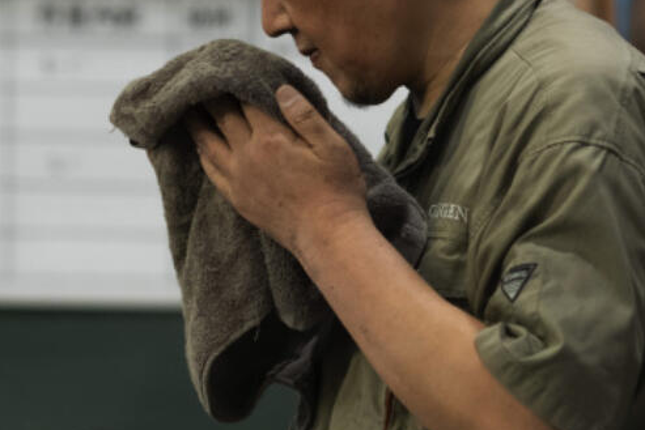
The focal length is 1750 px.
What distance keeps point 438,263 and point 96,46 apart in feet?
7.31

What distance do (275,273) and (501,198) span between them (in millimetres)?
269

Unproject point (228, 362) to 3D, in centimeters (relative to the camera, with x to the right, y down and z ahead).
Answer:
(-10, 16, 190)

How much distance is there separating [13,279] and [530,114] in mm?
2416

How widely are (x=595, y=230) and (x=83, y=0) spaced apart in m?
2.46

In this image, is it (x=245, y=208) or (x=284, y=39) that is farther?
(x=284, y=39)

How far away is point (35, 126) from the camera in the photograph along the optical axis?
384 centimetres

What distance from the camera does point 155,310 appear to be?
384 centimetres

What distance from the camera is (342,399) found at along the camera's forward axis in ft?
5.90

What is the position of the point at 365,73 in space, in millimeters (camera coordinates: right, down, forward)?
(44, -144, 1788)

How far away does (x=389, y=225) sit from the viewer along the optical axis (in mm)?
1721

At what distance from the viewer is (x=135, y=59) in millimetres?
3819

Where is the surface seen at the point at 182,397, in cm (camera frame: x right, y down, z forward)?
(-30, 39, 383)

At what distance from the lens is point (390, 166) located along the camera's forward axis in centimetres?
195

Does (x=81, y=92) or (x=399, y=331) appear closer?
(x=399, y=331)

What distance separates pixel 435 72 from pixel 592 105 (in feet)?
0.80

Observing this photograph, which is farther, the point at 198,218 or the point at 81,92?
the point at 81,92

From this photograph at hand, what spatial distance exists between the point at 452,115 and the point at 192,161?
0.95ft

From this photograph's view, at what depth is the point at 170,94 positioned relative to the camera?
68.8 inches

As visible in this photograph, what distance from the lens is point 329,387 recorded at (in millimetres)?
1843

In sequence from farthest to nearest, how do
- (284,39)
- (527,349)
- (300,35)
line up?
(284,39) → (300,35) → (527,349)

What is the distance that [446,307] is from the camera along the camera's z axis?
1564 millimetres

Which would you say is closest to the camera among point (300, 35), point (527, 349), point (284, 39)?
point (527, 349)
